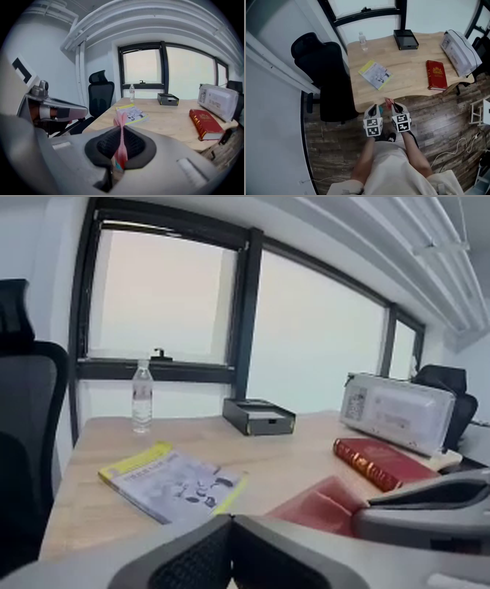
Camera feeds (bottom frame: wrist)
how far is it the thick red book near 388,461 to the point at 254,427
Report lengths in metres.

0.425 metres.

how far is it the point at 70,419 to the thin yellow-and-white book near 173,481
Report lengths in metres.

0.873 metres.

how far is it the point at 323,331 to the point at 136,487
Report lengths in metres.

1.694 metres.

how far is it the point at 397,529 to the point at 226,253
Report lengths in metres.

1.452 metres.

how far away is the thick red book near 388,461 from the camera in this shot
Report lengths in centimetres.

53.4 centimetres.

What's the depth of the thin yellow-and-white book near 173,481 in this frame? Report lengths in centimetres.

39.4 centimetres.

